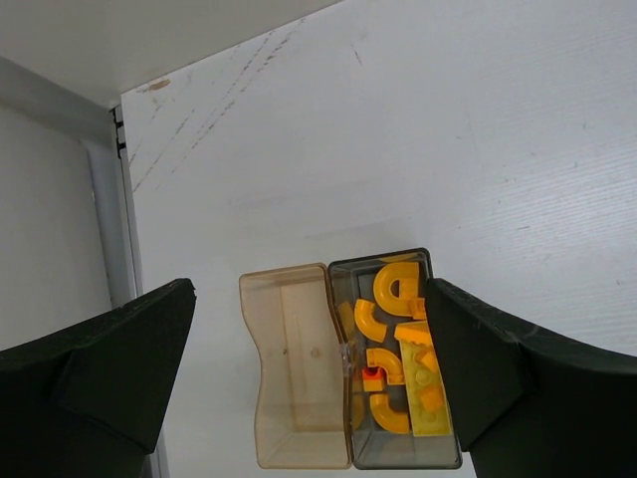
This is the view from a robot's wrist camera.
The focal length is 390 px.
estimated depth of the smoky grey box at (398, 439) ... 329 mm
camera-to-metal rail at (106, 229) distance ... 550 mm
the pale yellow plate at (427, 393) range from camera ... 325 mm
